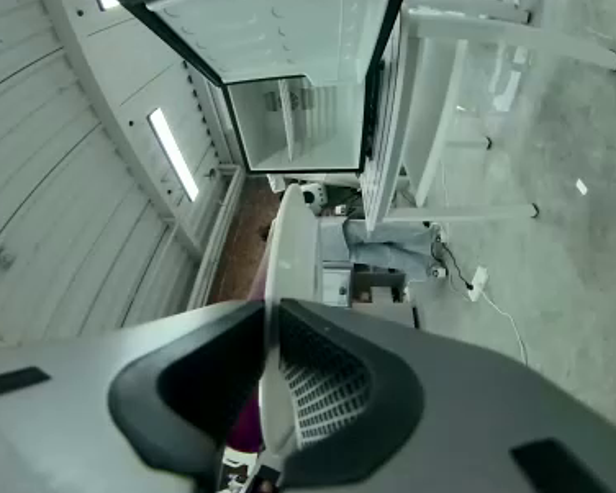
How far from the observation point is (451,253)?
5.968 ft

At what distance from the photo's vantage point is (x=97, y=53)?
1263 millimetres

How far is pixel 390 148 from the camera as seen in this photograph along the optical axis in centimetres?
67.4

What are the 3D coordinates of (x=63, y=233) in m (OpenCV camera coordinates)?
(-1.883, 0.011, 1.411)

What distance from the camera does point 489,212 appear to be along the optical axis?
36.90 inches

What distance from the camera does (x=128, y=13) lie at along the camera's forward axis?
1.40 meters

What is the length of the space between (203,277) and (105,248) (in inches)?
58.85

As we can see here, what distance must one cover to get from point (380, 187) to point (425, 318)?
1.95m

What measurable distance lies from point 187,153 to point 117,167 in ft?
4.60

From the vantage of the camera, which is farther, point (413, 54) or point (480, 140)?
point (480, 140)

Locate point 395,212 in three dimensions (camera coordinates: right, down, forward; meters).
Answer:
(0.359, -0.131, 0.992)

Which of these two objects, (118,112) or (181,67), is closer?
(118,112)

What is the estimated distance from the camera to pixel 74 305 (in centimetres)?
157.5

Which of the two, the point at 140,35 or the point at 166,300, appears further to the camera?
the point at 166,300

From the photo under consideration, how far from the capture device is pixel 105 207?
183.1 cm

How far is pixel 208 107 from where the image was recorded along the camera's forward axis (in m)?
3.35

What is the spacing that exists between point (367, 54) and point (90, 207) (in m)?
2.36

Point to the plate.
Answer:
(284, 261)
